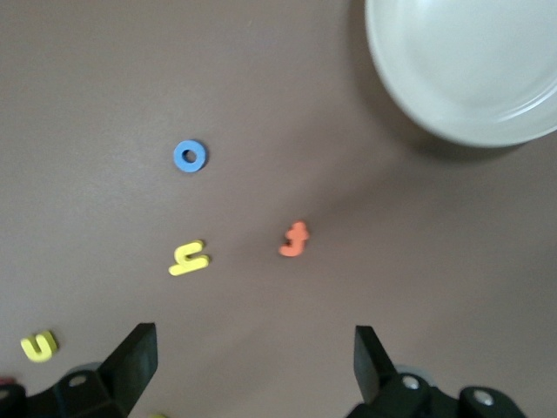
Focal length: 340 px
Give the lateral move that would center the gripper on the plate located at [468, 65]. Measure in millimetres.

Looks like 155 mm right.

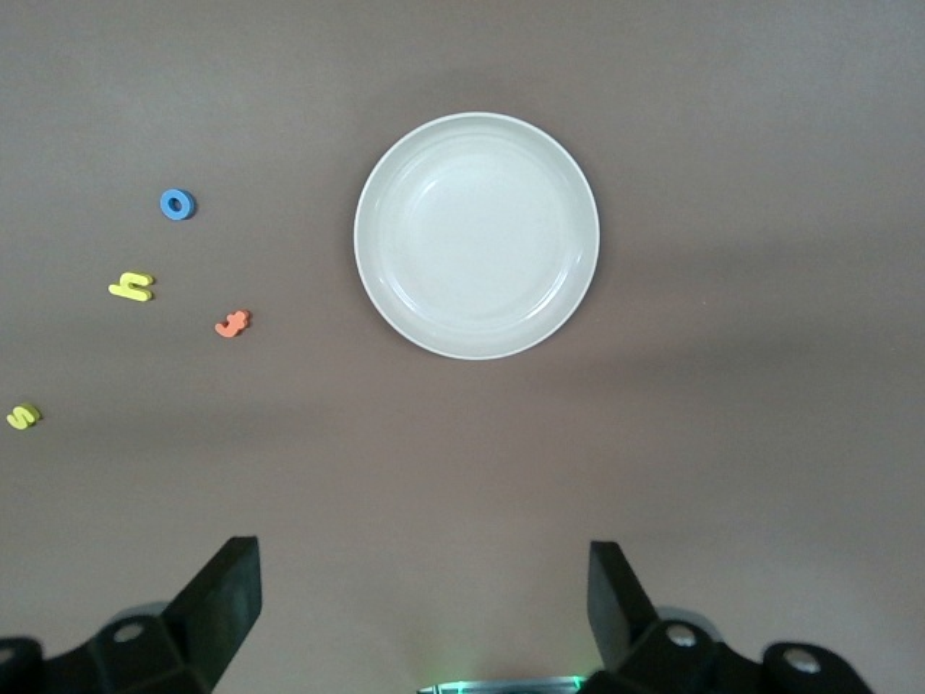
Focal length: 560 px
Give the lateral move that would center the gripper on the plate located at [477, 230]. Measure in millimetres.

Looks like 23 mm right.

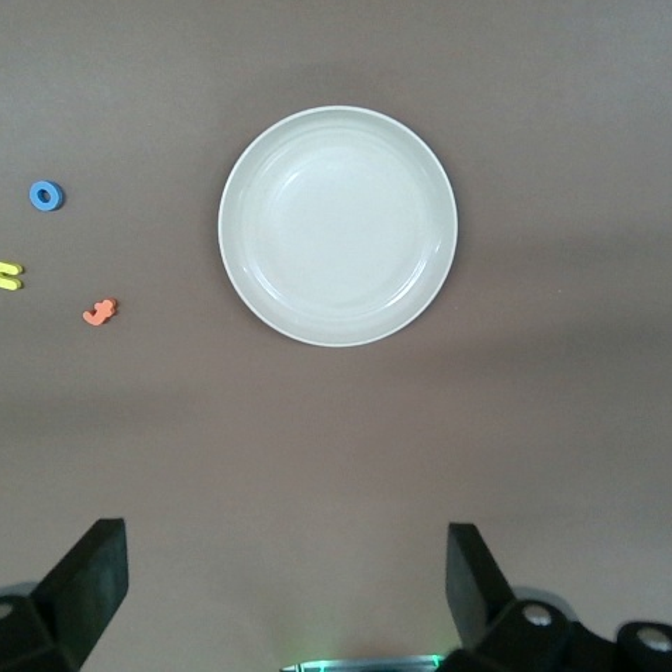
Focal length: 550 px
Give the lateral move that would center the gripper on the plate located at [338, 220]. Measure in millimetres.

Looks like 23 mm right.

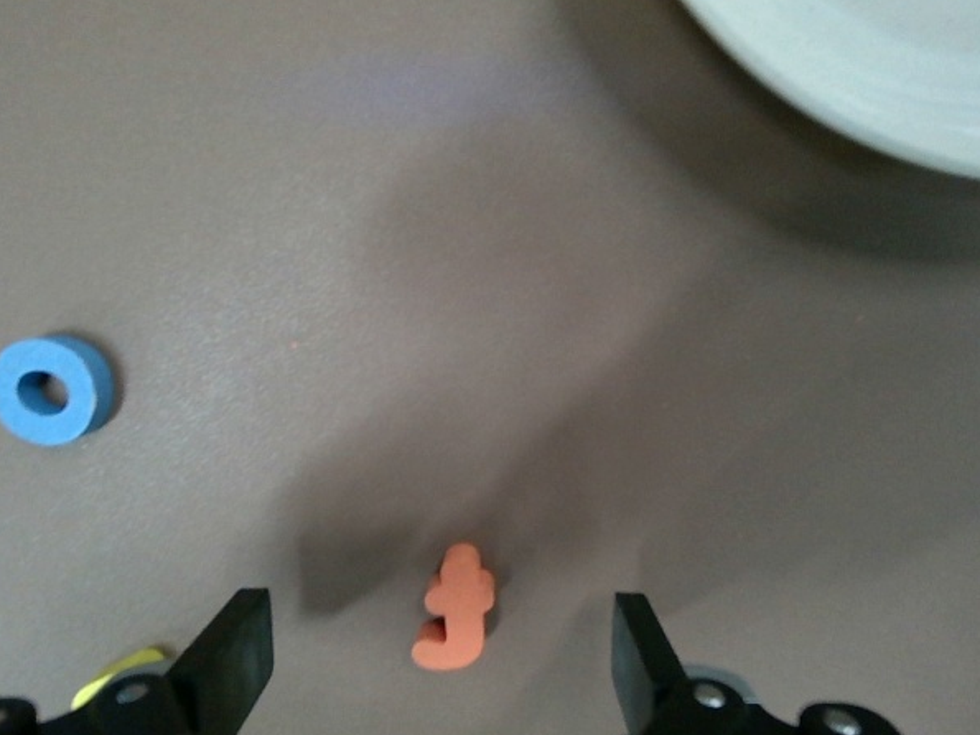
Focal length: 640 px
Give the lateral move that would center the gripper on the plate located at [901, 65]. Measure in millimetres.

Looks like 94 mm right.

